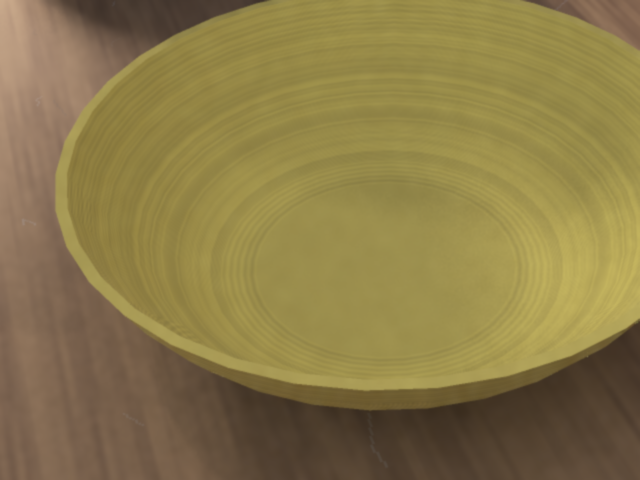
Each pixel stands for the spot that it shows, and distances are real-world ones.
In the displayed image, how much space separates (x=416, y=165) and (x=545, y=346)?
0.093m

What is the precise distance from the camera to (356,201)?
353 millimetres

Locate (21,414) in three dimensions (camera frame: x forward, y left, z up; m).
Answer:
(0.300, 0.078, -0.045)

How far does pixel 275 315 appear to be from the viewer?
1.041ft

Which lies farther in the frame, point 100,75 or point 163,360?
point 100,75

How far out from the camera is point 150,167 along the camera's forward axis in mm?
336

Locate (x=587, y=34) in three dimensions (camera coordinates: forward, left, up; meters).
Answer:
(0.343, -0.080, 0.061)

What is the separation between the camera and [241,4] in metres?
0.457

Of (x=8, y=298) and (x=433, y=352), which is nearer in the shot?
(x=433, y=352)

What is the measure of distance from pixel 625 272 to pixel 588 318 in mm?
18

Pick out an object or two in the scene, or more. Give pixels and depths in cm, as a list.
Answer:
- bowl [367, 197]: 35.4 cm

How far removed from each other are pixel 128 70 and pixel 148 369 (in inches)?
3.53

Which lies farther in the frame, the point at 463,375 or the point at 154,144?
the point at 154,144

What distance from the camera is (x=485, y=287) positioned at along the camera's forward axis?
32.2 cm

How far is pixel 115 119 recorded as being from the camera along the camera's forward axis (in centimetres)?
33.0

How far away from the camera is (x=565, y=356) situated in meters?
0.244

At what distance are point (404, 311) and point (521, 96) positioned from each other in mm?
86

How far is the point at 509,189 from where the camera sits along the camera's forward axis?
0.350m
